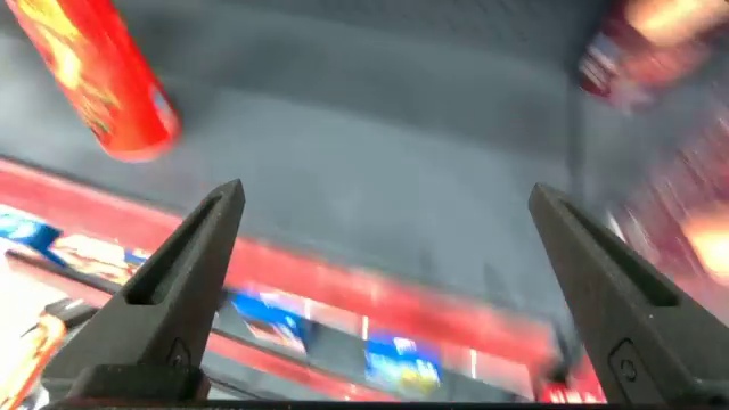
Which is nearer to the camera, would you say: point <321, 354> or point <652, 87>?
=> point <652, 87>
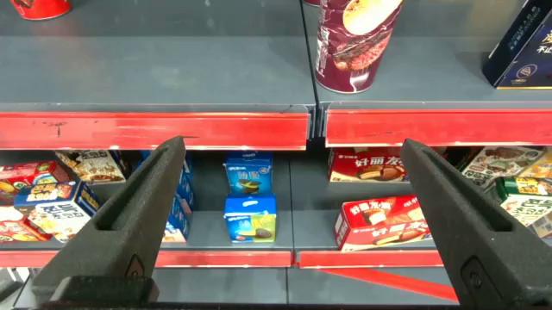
Which is nearer to the camera, would you say: point <95, 157> or point <396, 71>?
=> point <396, 71>
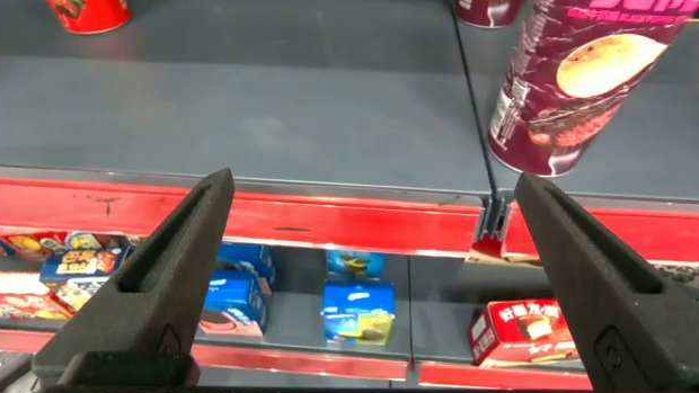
Which is nearer to the camera, would you say: point <219, 139> or point <509, 122>?
=> point <509, 122>
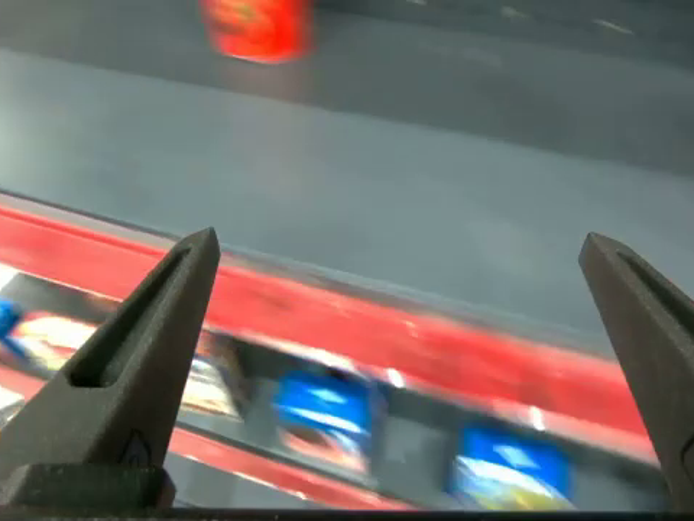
Which is nearer to the camera, would you say: point <57, 400> or point <425, 326>?
=> point <57, 400>
